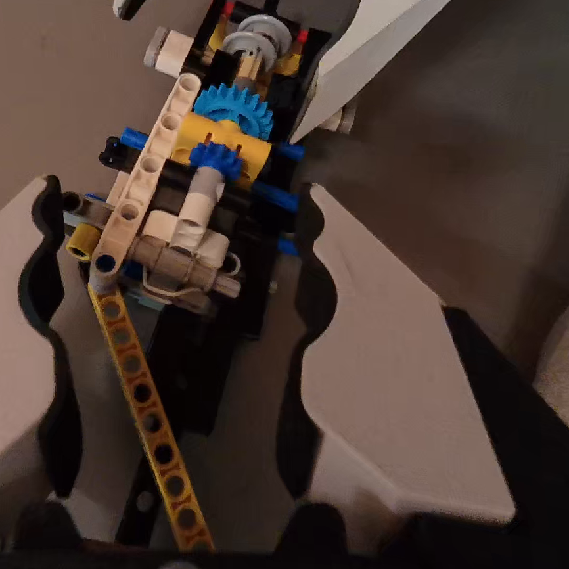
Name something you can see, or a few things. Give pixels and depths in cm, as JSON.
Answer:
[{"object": "lego assembly", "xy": [200, 192], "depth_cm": 12.7}, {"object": "yellow holed beam", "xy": [149, 410], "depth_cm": 13.9}]

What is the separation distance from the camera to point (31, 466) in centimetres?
6.5

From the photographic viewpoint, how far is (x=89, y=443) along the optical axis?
15.3 cm

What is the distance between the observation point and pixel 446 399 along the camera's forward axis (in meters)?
0.082

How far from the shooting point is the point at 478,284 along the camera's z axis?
0.705 feet

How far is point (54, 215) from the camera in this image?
0.112 meters

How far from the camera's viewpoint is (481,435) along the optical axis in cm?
7.8

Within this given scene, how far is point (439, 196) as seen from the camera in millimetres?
222
